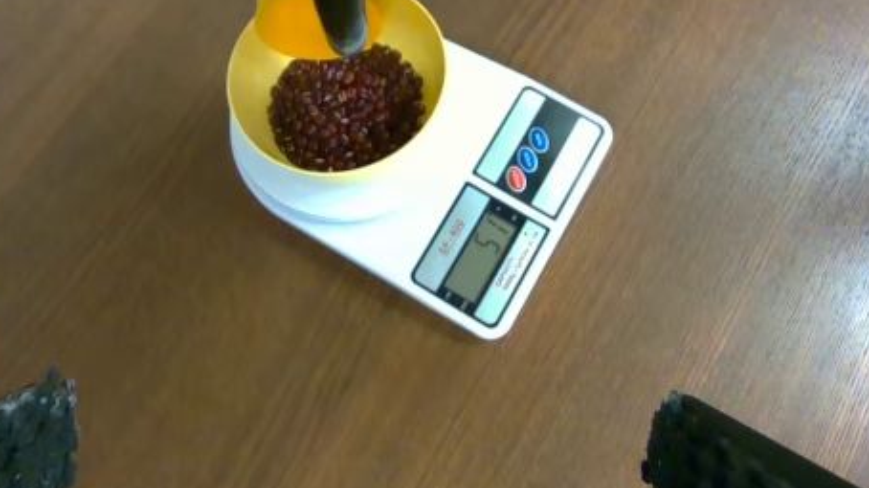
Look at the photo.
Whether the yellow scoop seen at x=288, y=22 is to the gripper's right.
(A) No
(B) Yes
(A) No
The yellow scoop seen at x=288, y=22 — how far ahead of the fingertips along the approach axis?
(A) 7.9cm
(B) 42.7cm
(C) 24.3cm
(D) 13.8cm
(C) 24.3cm
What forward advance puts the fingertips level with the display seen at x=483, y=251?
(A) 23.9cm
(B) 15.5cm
(A) 23.9cm
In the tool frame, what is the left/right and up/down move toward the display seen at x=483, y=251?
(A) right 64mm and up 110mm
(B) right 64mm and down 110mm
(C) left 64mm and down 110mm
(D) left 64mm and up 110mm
(B) right 64mm and down 110mm
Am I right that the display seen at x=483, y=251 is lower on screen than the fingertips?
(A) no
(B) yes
(A) no
